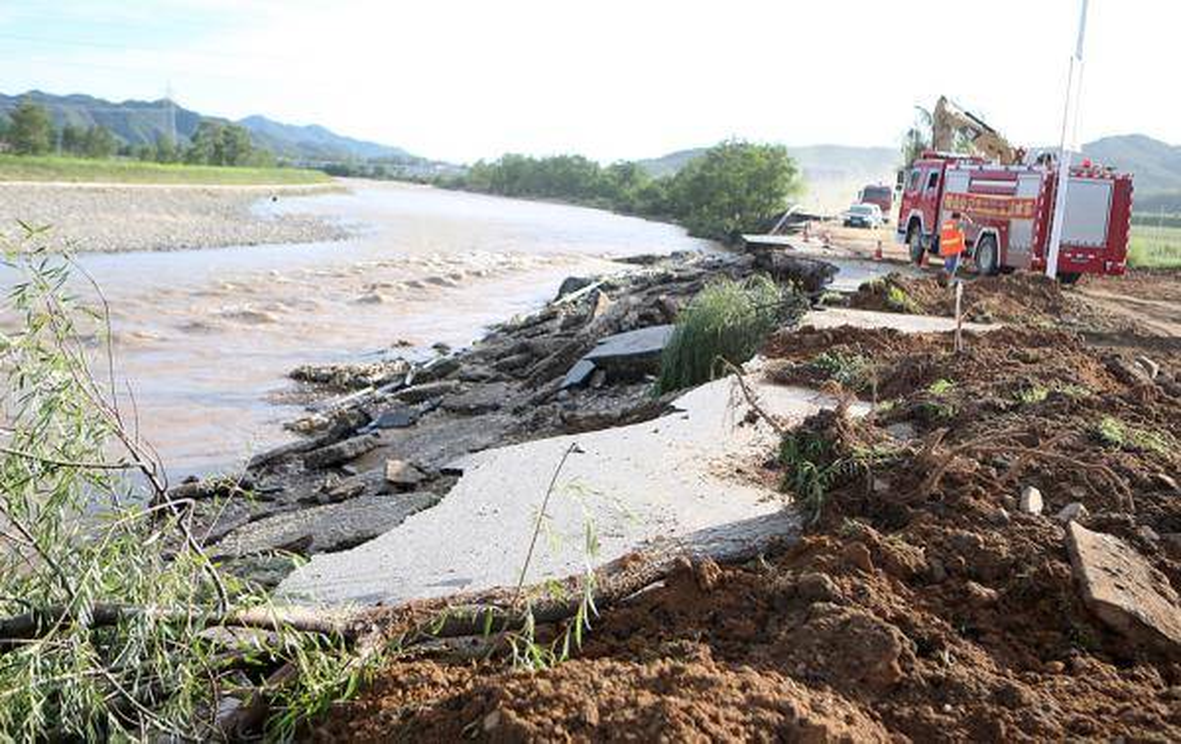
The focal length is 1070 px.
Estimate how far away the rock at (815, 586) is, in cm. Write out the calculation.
Edges: (795, 586), (837, 586)
Physical span ≈ 16.9 cm
Span in pixels = 837 - 795 = 42 px
Distance = focal length * physical span / span in pixels = 1070 * 16.9 / 42 = 430.5 cm
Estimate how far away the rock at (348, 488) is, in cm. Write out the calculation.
Edges: (325, 492), (366, 486)
Physical span ≈ 34.4 cm
Span in pixels = sqrt((366 - 325)^2 + (492 - 486)^2) = 41 px
Distance = focal length * physical span / span in pixels = 1070 * 34.4 / 41 = 897.8 cm
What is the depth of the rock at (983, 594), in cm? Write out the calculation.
Edges: (963, 585), (998, 599)
Physical span ≈ 15.7 cm
Span in pixels = sqrt((998 - 963)^2 + (599 - 585)^2) = 38 px
Distance = focal length * physical span / span in pixels = 1070 * 15.7 / 38 = 442.1 cm
